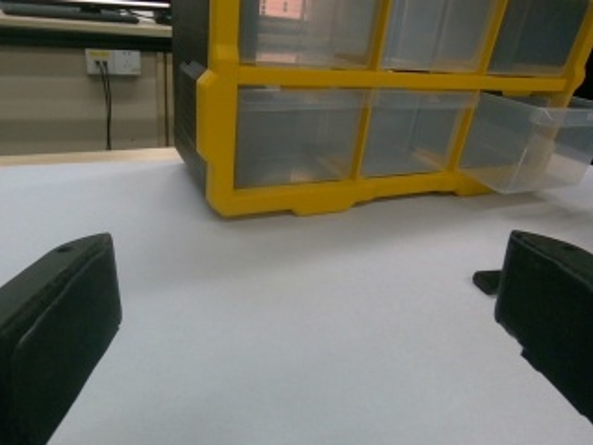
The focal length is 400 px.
| open drawer in view | Yes. |
| the surface at (x=245, y=195) to the surface at (x=354, y=412) straight line (cm) | 18.5 |
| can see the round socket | No. |
| pixel of the organiser | (x=291, y=199) |
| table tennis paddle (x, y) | Table tennis paddle not found. |
